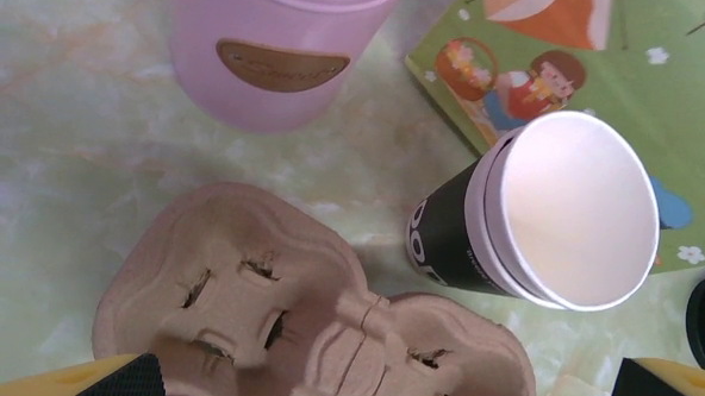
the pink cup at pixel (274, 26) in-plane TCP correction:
left by 1.7 in; up by 1.8 in
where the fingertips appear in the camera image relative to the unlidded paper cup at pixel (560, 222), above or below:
below
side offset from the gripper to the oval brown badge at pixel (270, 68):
left by 2.0 in
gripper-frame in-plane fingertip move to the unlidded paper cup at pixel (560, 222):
right by 3.8 in; down by 2.6 in
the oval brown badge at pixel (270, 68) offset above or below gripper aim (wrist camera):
up by 1.0 in
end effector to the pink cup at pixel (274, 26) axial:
4.6 in
